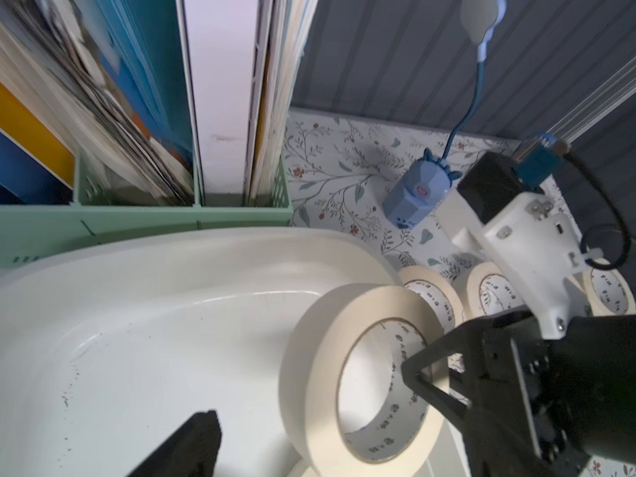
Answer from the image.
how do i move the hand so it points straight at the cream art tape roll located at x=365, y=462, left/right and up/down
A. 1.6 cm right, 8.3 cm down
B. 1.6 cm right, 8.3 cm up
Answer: A
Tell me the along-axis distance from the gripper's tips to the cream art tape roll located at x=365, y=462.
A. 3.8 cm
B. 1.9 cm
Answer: A
